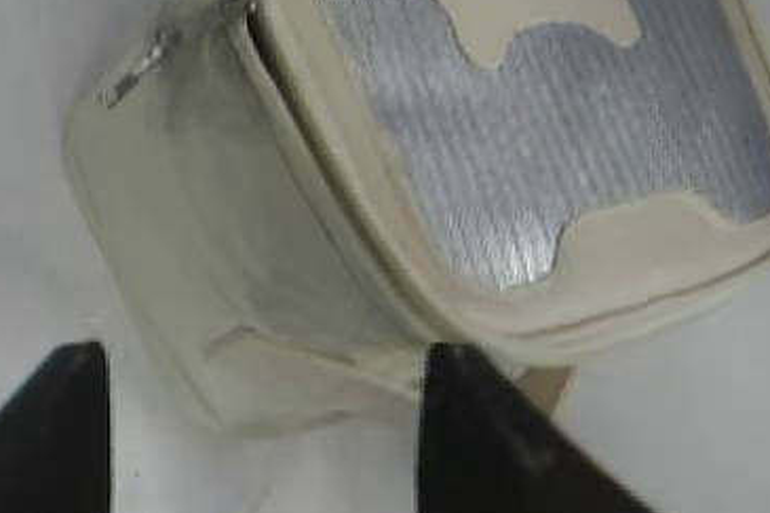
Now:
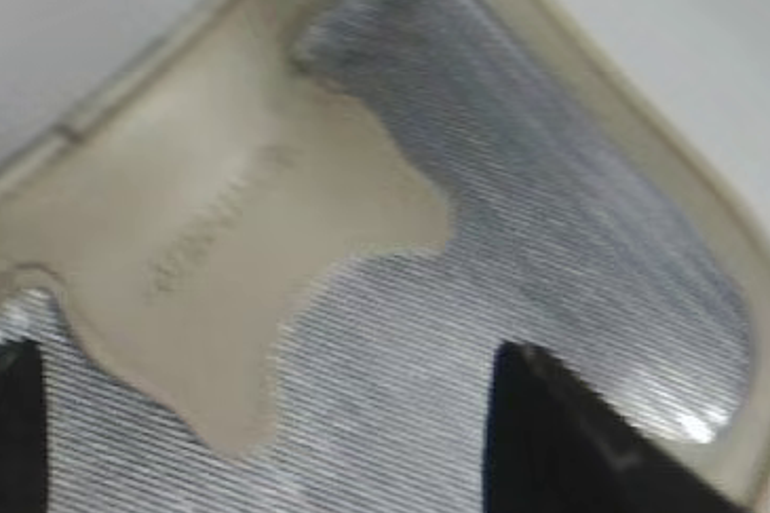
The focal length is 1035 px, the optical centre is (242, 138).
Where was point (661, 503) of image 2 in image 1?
on the gripper
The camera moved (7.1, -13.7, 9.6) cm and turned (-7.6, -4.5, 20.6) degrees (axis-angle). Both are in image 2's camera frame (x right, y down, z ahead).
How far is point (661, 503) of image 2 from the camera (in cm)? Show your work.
In image 1: it moves with the camera, so can't triangulate
Estimated depth ≈ 8.4 cm
